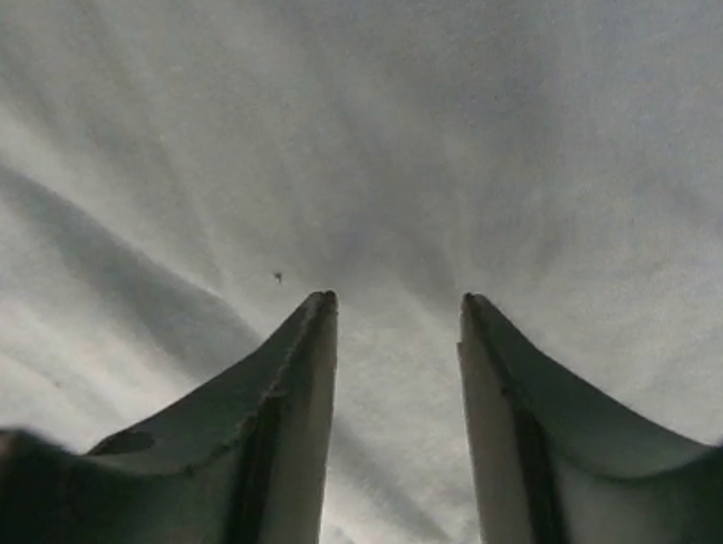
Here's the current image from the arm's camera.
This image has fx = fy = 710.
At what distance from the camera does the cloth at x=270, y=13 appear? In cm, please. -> 12.7 centimetres
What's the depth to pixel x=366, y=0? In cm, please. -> 12.5 centimetres
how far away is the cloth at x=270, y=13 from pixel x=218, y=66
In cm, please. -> 1.4 centimetres
